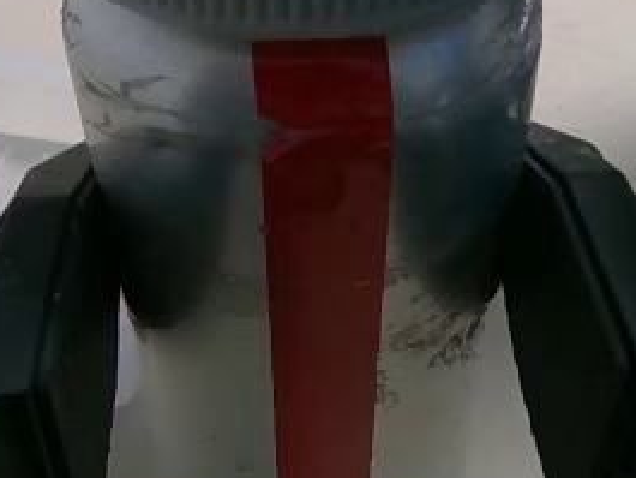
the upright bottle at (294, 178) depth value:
4 inches.
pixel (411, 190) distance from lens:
4 inches.
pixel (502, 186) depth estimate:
4 inches.
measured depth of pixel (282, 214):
4 inches.
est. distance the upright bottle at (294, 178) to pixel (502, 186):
1 inch.
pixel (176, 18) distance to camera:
3 inches.
